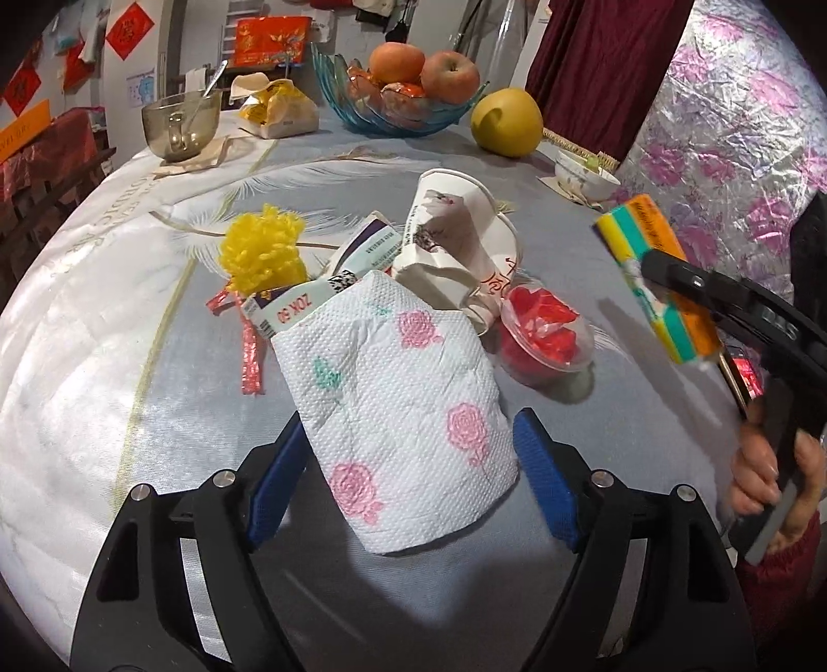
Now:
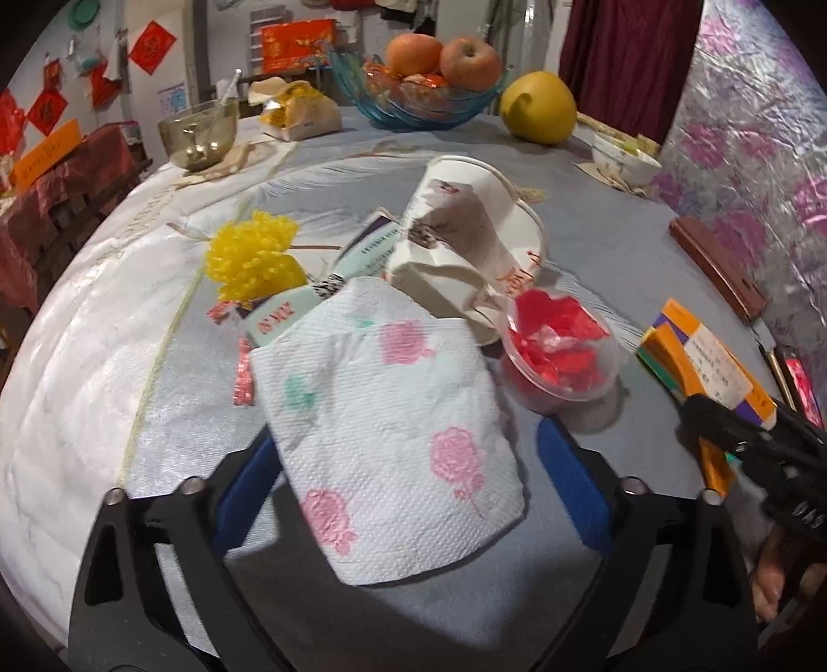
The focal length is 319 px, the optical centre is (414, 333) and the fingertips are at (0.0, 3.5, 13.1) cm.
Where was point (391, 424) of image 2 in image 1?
[411, 401]
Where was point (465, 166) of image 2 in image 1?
[456, 180]
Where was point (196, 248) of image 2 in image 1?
[184, 239]
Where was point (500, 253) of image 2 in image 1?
[483, 259]
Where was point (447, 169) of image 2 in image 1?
[440, 181]
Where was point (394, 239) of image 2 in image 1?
[392, 241]
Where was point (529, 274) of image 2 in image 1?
[507, 278]
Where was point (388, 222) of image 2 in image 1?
[384, 225]
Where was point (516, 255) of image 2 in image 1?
[496, 261]
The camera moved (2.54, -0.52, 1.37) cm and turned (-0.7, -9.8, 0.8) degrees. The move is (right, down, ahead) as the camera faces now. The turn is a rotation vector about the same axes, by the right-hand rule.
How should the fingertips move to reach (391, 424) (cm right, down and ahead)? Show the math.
Same point in image 1: (411, 401)
Lens distortion: small
Corrected for the turn = (411, 401) rotated by (0.7, 9.8, -0.8) degrees = (467, 397)
Parallax in x = 467 − 391 = 76 px
Pixels from centre = 467 − 414 = 53 px
Depth = (focal length × move right − pixels from centre × move ahead) / parallax = (319 × 2.54 − 53 × 1.37) / 76 = (810.26 − 72.61) / 76 = 737.65 / 76 = 9.7 cm
Right of the camera = (x − centre x) × depth / focal length = (391 − 414) × 9.7 / 319 = -0.7 cm
Down from the camera = (y − centre y) × depth / focal length = (424 − 333) × 9.7 / 319 = 2.8 cm
Offset = (right, down, depth) − fingertips = (-0.7, 2.8, 9.7) − (0.0, 3.5, 13.1) = (-0.7, -0.7, -3.4) cm
Is that point where the fingertips would close? maybe
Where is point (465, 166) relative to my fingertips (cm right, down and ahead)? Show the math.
Same point in image 1: (456, 180)
Lens distortion: significant, but it mostly cancels in the depth
Corrected for the turn = (456, 180) rotated by (0.7, 9.8, -0.8) degrees = (511, 168)
Parallax in x = 511 − 465 = 46 px
Pixels from centre = 511 − 414 = 97 px
Depth = (focal length × move right − pixels from centre × move ahead) / parallax = (319 × 2.54 − 97 × 1.37) / 46 = (810.26 − 132.89) / 46 = 677.37 / 46 = 14.7 cm
Right of the camera ≈ 2.6 cm
Down from the camera ≈ -8.6 cm
Offset = (right, down, depth) − fingertips = (2.6, -8.6, 14.7) − (0.0, 3.5, 13.1) = (2.6, -12.1, 1.6) cm
Is that point where the fingertips would close? no
